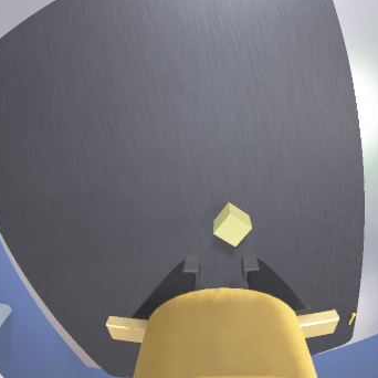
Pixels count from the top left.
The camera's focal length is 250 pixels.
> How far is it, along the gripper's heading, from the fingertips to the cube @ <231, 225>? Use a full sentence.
Counting only the direction the gripper points, the cube @ <231, 225> is ahead of the jaw tips by 4.0 cm.
